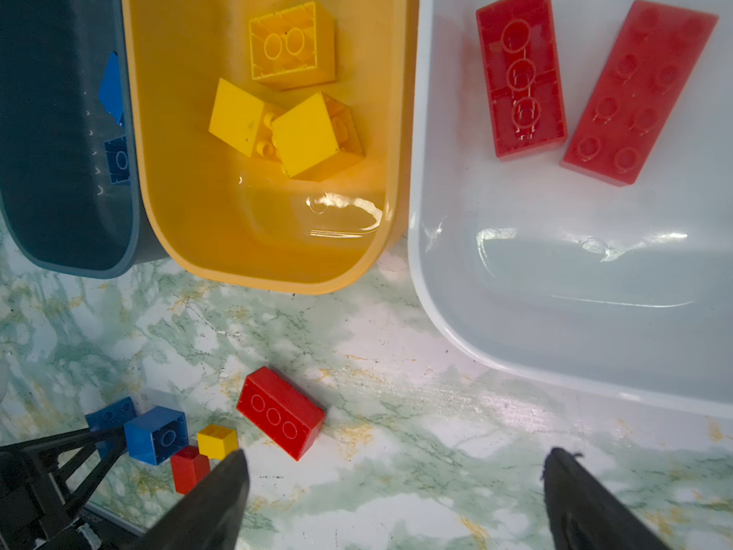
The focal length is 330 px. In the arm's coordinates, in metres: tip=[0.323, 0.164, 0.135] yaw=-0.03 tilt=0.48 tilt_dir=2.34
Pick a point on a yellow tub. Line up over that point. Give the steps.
Yellow tub: at (253, 228)
Going straight down, the gripper lands at: (459, 336)
Error right in the picture ≈ -0.153 m
Error up in the picture ≈ 0.062 m
Picture right, in the arm's axes = (cos(yaw), sin(yaw)) = (cos(-0.03), sin(-0.03)) = (1.000, -0.030)
Picture up, in the arm's axes = (-sin(yaw), cos(yaw)) = (0.030, 1.000)
Move = error right × picture right + error up × picture up = -0.153 × (1.000, -0.030) + 0.062 × (0.030, 1.000) = (-0.151, 0.067) m
Target = tip + move = (0.323, 0.164) + (-0.151, 0.067) = (0.172, 0.231) m
Distance to move = √((-0.151)² + 0.067²) = 0.165 m
Lined up before moving (within 0.02 m)? 0.165 ≥ 0.02, so no
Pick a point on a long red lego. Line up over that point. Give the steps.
Long red lego: at (665, 35)
Going straight down, the gripper lands at: (459, 336)
Error right in the picture ≈ 0.084 m
Error up in the picture ≈ 0.136 m
Picture right, in the arm's axes = (cos(yaw), sin(yaw)) = (cos(-0.03), sin(-0.03)) = (1.000, -0.030)
Picture up, in the arm's axes = (-sin(yaw), cos(yaw)) = (0.030, 1.000)
Move = error right × picture right + error up × picture up = 0.084 × (1.000, -0.030) + 0.136 × (0.030, 1.000) = (0.088, 0.133) m
Target = tip + move = (0.323, 0.164) + (0.088, 0.133) = (0.411, 0.297) m
Distance to move = √(0.088² + 0.133²) = 0.159 m
Lined up before moving (within 0.02 m)? 0.159 ≥ 0.02, so no
